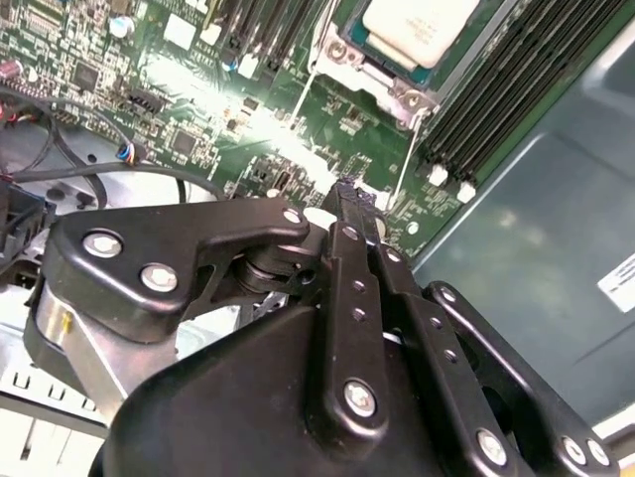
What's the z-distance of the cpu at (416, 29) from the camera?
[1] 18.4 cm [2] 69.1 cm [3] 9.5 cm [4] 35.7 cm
1
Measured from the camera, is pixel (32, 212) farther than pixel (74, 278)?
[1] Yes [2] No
1
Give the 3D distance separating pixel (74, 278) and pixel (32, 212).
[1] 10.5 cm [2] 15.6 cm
2
